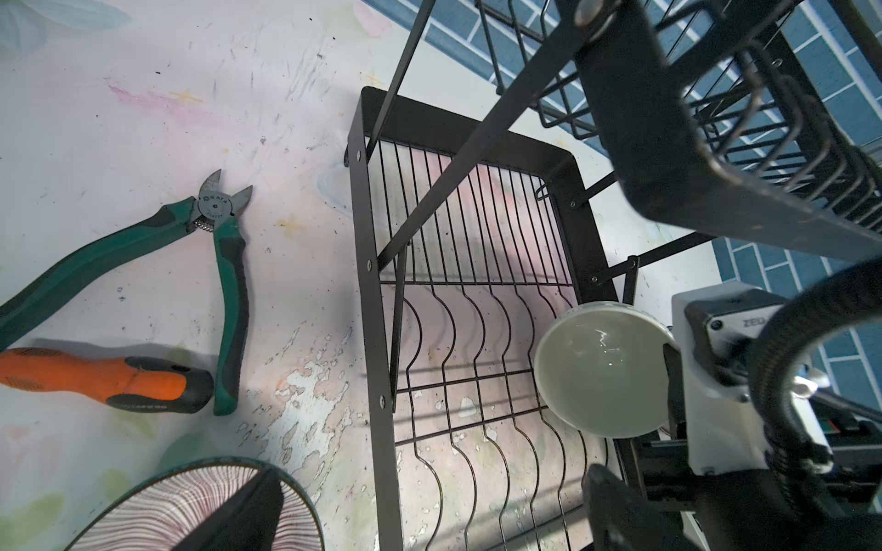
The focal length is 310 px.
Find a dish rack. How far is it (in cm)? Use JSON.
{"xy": [479, 249], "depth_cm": 36.5}
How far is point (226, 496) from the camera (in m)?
0.187
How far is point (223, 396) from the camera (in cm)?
20.8
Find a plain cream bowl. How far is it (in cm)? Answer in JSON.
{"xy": [598, 366], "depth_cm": 27.8}
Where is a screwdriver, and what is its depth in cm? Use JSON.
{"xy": [136, 383], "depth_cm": 18.2}
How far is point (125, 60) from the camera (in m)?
0.260
